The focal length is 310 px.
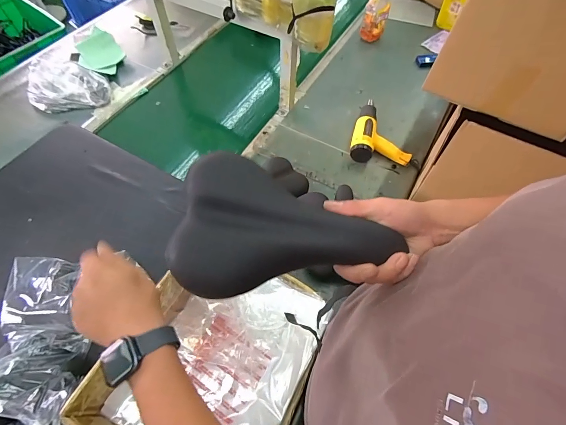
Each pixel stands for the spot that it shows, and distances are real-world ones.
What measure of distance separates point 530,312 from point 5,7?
2.414 metres

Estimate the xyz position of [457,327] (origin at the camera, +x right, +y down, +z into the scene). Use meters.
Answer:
(0.123, 0.081, 0.222)

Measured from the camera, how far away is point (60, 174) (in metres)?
0.932

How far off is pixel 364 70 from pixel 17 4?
1.750 metres

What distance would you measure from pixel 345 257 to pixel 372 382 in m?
0.122

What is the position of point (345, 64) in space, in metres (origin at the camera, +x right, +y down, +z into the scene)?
(0.257, -0.608, 1.296)

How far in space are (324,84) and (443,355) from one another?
1193 mm

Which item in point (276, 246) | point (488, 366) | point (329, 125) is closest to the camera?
point (488, 366)

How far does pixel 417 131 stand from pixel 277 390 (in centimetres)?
94.9

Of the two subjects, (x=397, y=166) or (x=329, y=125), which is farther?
(x=329, y=125)

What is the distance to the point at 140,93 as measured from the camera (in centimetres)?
123.3

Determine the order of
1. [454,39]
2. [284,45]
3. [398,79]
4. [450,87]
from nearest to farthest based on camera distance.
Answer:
1. [454,39]
2. [450,87]
3. [284,45]
4. [398,79]

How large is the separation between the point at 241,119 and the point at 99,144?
2.072ft

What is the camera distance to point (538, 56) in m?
0.586

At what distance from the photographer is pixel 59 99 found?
3.715 ft

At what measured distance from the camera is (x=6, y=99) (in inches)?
43.19

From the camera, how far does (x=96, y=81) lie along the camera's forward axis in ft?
3.855

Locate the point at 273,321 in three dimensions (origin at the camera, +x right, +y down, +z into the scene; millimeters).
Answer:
(-22, 241, 700)

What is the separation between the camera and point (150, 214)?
0.957m

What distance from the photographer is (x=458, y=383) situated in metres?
0.193

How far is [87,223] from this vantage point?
3.103 ft

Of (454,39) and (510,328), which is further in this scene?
(454,39)

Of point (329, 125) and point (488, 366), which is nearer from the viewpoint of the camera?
point (488, 366)
